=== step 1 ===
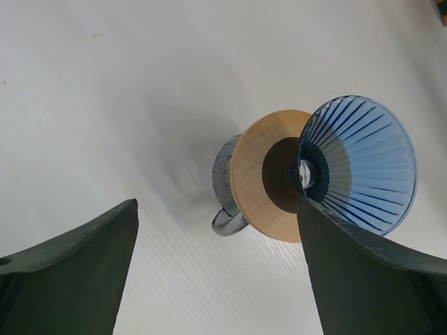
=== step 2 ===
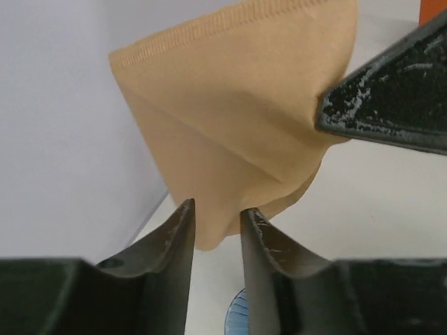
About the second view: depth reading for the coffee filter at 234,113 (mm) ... 115
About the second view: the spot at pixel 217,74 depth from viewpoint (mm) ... 106
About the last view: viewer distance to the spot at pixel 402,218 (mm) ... 433
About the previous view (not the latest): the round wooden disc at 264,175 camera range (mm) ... 264
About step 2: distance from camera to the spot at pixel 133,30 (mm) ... 502
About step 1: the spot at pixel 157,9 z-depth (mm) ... 359
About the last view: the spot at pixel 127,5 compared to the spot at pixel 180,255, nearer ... spot at pixel 180,255
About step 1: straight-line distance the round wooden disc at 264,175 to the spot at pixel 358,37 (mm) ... 317
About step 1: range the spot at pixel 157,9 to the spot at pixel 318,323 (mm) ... 436
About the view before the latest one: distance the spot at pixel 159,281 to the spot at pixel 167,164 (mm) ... 129
